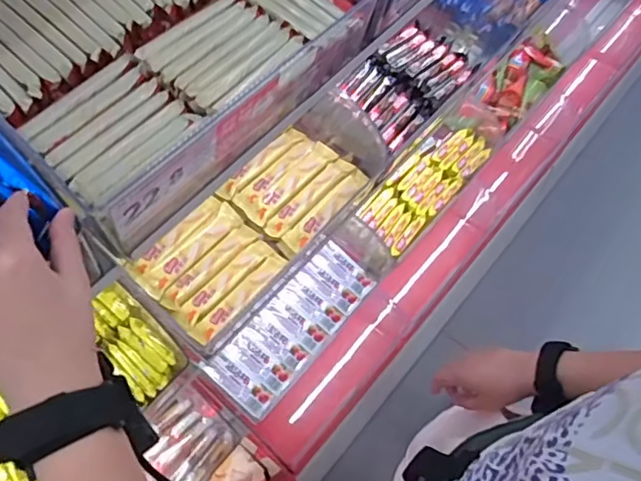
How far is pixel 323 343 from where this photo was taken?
0.935 metres

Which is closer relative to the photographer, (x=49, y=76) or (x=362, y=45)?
(x=49, y=76)

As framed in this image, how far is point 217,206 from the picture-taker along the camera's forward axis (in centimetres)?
73.5

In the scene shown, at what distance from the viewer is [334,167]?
2.457 feet

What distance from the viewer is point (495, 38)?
0.904 m

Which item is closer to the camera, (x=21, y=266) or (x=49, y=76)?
(x=21, y=266)

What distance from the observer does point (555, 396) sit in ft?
1.870

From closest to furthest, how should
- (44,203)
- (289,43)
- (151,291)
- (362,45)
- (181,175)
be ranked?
(44,203) < (181,175) < (289,43) < (362,45) < (151,291)

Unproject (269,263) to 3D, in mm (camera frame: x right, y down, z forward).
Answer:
(-65, 30, 710)

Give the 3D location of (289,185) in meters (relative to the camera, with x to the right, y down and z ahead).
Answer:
(-0.042, -0.073, 0.736)

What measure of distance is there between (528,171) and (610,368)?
109.5 centimetres

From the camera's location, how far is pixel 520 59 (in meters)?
1.201

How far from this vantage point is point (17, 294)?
0.300 m

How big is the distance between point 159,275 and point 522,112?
82.2cm

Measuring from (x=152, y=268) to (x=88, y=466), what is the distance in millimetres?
409

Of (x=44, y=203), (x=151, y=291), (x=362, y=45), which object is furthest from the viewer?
(x=151, y=291)

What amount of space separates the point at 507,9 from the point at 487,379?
0.591 metres

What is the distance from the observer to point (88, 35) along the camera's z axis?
18.80 inches

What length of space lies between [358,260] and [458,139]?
305 mm

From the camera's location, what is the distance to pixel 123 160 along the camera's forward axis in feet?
1.445

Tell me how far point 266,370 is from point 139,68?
0.550 metres

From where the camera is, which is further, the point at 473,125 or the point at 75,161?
the point at 473,125

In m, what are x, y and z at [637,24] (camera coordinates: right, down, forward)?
(0.917, -0.626, 1.605)
